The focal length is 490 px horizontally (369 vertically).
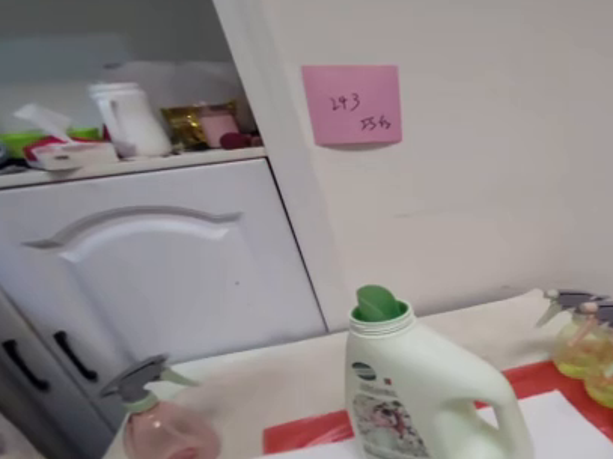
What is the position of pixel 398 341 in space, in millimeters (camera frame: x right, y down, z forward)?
(78, 127, 403)

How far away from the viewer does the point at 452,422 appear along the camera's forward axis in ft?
1.404

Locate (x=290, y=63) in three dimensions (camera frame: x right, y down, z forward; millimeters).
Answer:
(-10, -294, 733)

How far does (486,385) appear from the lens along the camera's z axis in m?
0.384

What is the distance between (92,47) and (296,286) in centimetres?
66.9

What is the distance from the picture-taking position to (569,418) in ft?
1.636

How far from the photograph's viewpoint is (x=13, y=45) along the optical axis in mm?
1051

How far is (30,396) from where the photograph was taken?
923mm

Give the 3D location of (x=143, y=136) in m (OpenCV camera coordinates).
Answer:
(-0.224, -0.176, 0.850)

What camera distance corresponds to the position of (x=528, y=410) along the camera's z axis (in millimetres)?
533

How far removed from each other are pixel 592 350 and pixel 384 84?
582 mm

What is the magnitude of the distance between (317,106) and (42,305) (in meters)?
0.574

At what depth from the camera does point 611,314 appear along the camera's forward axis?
1.543ft

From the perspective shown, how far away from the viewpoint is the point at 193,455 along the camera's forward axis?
23.31 inches

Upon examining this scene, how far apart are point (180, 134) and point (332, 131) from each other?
0.324m

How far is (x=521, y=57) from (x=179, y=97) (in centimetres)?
58.8

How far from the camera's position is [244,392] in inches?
28.89
